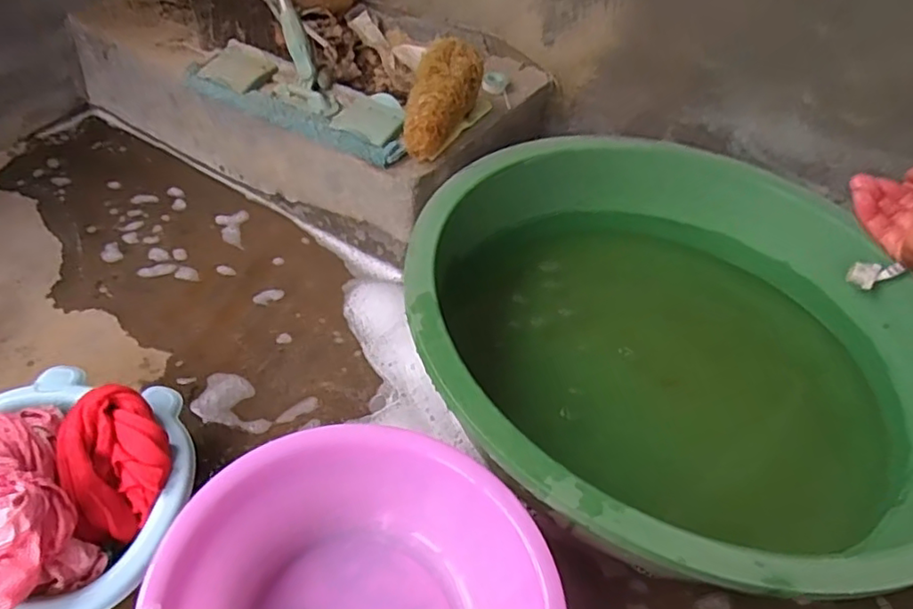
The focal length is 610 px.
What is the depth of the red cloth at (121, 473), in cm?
65.8
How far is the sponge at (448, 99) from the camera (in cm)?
90.1
